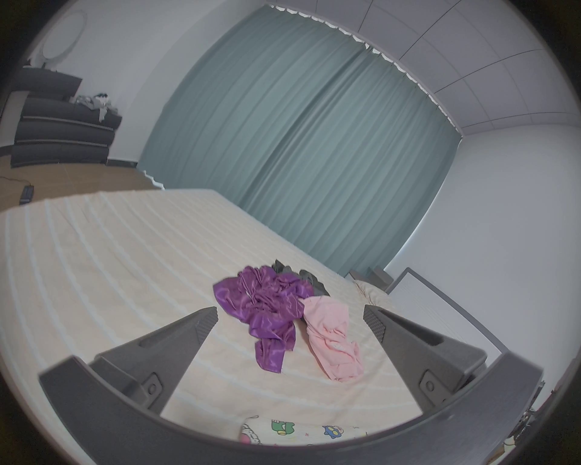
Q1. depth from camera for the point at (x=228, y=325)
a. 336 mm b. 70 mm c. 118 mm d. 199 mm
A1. a

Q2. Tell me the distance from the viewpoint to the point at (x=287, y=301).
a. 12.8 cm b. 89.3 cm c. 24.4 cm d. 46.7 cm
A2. d

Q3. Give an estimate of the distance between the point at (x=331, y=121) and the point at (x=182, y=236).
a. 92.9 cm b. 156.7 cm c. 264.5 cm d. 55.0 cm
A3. b

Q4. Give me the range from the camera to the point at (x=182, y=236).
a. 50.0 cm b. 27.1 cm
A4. a

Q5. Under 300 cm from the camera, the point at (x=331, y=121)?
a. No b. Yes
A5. b

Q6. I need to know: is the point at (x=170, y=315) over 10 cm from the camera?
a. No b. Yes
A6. b

